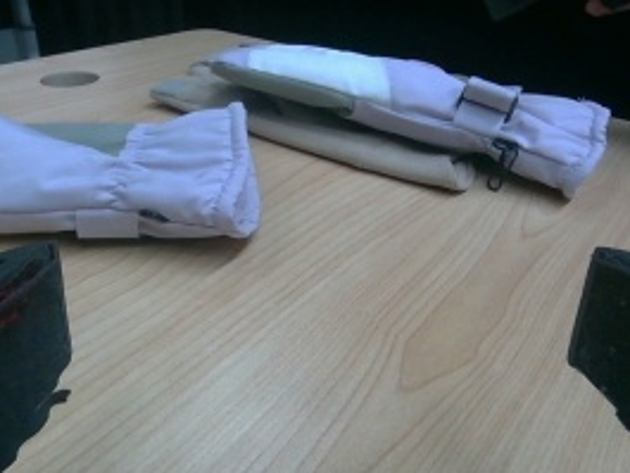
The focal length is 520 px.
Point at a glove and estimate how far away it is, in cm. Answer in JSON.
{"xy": [471, 117], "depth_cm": 28.9}
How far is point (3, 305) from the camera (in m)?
0.07
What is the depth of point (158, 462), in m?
0.14
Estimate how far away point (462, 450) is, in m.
0.15
